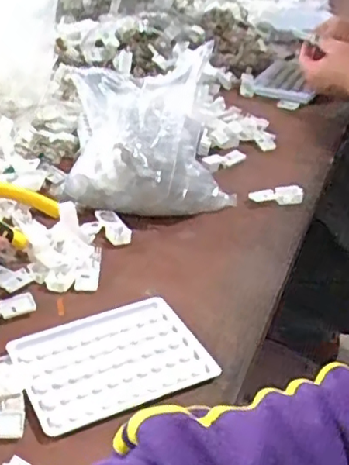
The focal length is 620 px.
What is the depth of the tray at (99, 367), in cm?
45.2
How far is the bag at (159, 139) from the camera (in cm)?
62.5
